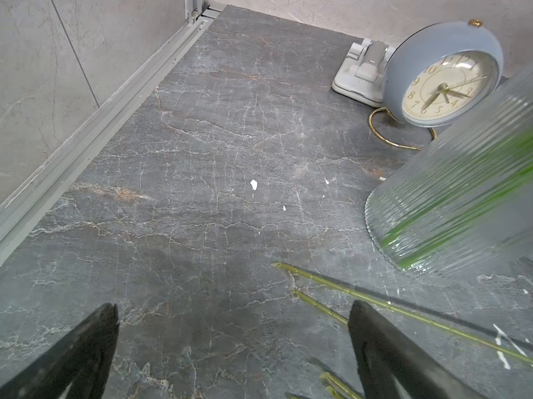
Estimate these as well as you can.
| remaining TCP advance to the grey clock at pixel column 443, row 76 | 0.173 m |
| Wrist image vertical direction from the gripper's centerline for the grey clock at pixel column 443, row 76 | up |
| left or right from the gripper to the grey clock at pixel column 443, row 76 | right |
